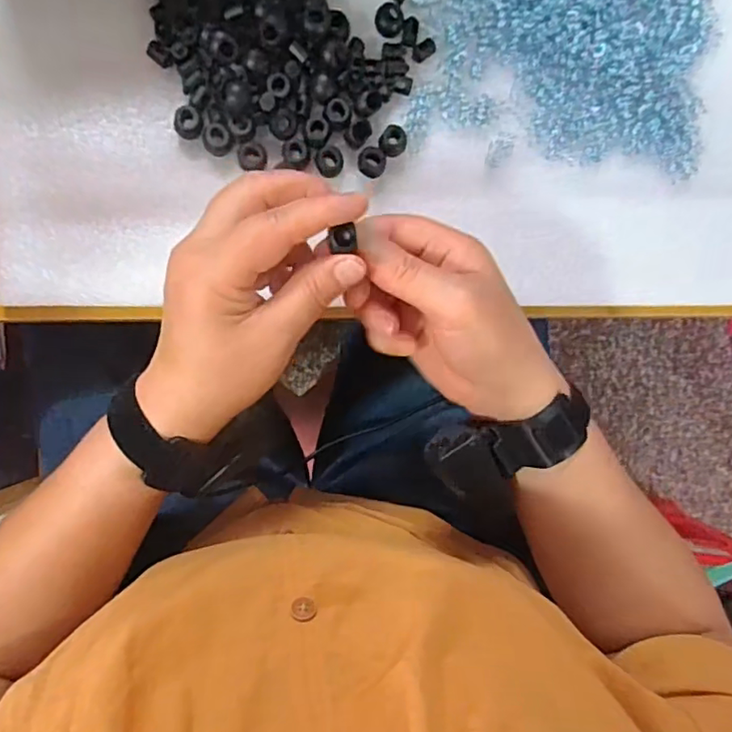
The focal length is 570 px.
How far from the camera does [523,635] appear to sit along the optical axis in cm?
25.6

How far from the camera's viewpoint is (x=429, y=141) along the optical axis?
15.40 inches

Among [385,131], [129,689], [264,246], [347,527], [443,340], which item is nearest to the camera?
[129,689]

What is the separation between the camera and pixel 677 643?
1.057ft

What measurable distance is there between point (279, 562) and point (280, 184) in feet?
0.617

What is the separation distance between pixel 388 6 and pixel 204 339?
0.250 metres

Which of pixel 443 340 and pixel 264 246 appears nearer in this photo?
pixel 264 246

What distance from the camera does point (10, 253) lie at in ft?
1.160

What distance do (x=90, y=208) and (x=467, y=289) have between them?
236 mm

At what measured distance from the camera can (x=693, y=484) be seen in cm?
91.7

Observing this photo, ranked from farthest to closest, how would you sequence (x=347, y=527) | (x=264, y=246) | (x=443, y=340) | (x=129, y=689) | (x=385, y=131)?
(x=385, y=131) → (x=347, y=527) → (x=443, y=340) → (x=264, y=246) → (x=129, y=689)

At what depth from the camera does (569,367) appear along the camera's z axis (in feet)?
2.983

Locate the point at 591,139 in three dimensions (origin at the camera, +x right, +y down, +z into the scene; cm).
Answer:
(14.5, -14.2, 40.4)

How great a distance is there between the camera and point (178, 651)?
232 mm

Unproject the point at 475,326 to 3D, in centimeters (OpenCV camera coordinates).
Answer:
(5.6, -1.7, 30.5)

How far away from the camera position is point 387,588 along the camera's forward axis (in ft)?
0.897

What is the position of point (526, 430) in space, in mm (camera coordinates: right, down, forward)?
(91, 40, 329)

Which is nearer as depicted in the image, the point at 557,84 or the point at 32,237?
the point at 32,237

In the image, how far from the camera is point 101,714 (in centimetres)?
19.3

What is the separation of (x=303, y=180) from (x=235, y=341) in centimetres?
8.5

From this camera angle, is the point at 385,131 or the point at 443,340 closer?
the point at 443,340

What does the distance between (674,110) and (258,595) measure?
39.3 centimetres

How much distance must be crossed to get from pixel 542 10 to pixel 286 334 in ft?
0.876
